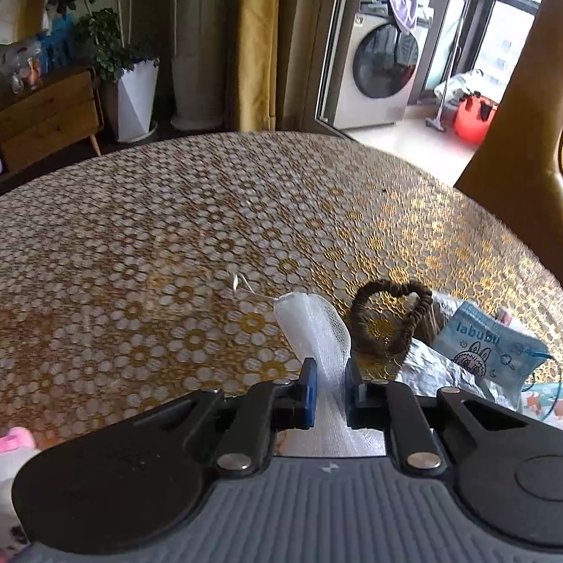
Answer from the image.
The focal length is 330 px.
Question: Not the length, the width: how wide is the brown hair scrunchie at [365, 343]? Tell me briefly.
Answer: Close to 61 mm.

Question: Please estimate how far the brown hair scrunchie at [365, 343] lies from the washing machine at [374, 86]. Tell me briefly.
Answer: It's about 1690 mm.

